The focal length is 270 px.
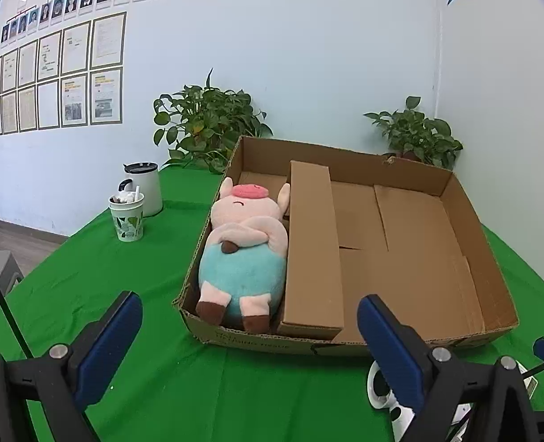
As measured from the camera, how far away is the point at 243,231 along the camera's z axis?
0.888ft

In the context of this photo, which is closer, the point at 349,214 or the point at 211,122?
the point at 349,214

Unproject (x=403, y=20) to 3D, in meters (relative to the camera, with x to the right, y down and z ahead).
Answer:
(0.652, -0.930, 0.913)

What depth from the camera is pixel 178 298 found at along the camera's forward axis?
0.793 ft

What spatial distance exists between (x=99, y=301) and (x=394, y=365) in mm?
355

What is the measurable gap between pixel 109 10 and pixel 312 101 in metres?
1.205

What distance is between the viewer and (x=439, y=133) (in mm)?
940

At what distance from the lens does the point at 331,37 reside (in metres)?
0.992

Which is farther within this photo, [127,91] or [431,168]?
[127,91]

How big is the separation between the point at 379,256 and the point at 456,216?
0.201 metres

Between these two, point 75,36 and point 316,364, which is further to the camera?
point 75,36

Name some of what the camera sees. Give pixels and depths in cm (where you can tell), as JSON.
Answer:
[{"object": "long cardboard box", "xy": [313, 251], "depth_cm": 28.4}, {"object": "shallow cardboard tray", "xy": [482, 246]}, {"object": "plush pig", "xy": [244, 251], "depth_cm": 26.7}, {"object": "paper cup", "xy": [126, 215], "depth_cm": 42.1}, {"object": "white mug", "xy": [146, 188]}]

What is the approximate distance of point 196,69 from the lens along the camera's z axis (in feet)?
3.539

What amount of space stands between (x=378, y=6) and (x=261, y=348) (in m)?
1.390

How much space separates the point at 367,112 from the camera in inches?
43.83

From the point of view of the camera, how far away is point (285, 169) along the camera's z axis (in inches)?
19.42

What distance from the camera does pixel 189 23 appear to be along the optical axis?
0.984m

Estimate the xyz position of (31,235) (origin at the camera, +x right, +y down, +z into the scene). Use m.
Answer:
(-1.868, 0.136, 1.509)
